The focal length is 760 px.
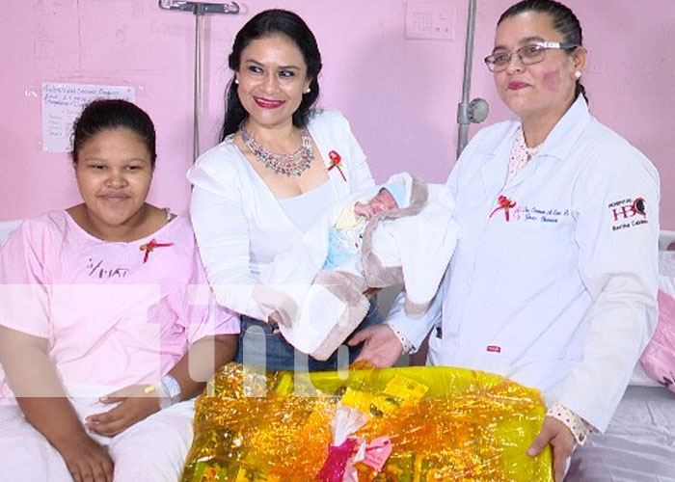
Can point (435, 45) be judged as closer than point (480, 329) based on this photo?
No

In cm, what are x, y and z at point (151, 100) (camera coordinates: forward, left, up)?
(312, 76, 57)

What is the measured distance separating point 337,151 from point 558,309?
0.75m

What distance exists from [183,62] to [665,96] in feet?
6.71

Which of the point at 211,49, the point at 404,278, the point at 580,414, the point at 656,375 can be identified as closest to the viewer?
the point at 580,414

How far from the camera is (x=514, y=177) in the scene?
6.12 ft

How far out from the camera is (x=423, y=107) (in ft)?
10.7

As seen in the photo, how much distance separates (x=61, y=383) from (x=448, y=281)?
3.23 feet

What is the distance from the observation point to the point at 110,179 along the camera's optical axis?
1856 mm

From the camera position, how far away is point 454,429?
1.57 metres

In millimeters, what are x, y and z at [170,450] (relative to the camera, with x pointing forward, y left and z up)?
(1592, 349, -437)

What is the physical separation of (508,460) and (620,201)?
597 mm

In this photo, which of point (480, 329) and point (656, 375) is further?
point (656, 375)

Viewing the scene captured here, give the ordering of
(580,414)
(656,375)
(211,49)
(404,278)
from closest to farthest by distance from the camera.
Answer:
(580,414)
(404,278)
(656,375)
(211,49)

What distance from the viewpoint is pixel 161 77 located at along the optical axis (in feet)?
10.2

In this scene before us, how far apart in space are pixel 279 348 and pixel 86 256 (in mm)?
542

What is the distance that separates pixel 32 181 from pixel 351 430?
2127 mm

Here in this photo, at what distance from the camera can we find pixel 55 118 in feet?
10.1

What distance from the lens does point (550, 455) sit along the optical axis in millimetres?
1555

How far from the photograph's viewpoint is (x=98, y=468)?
5.24 feet

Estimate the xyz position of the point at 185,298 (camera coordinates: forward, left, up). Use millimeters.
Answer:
(1889, 376, -142)

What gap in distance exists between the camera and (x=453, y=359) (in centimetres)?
189

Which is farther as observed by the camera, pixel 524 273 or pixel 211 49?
pixel 211 49
